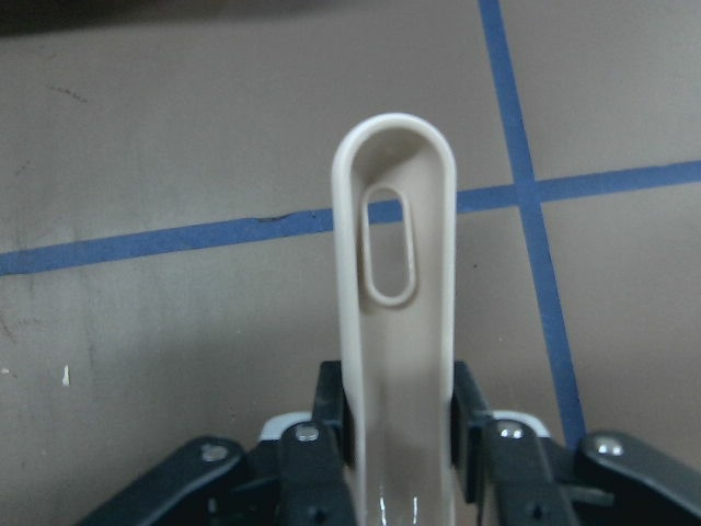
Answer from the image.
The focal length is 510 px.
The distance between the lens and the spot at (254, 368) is 21 cm.
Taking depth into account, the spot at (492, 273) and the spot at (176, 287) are 13 cm apart.
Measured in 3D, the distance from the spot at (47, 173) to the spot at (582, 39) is 24 cm.
